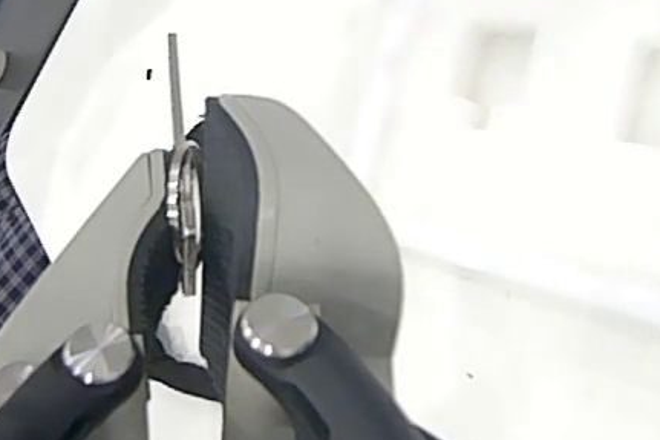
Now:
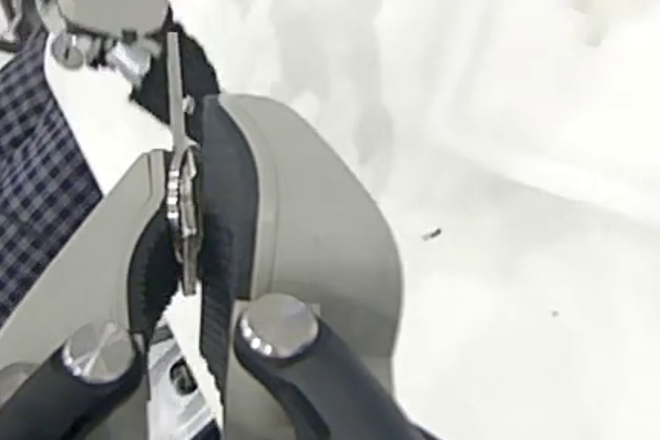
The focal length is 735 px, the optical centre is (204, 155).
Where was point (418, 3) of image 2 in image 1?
[338, 96]
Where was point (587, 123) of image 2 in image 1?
[480, 198]
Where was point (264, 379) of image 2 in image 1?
on the gripper
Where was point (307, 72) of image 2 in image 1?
hidden
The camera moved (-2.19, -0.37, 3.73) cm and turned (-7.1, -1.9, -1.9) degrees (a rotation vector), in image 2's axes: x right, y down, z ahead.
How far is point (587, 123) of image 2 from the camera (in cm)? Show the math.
In image 1: (480, 198)
Lens distortion: too large to triangulate
Estimated depth ≈ 32.4 cm
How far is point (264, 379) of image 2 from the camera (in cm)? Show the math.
In image 1: it moves with the camera, so can't triangulate
Estimated depth ≈ 8.6 cm
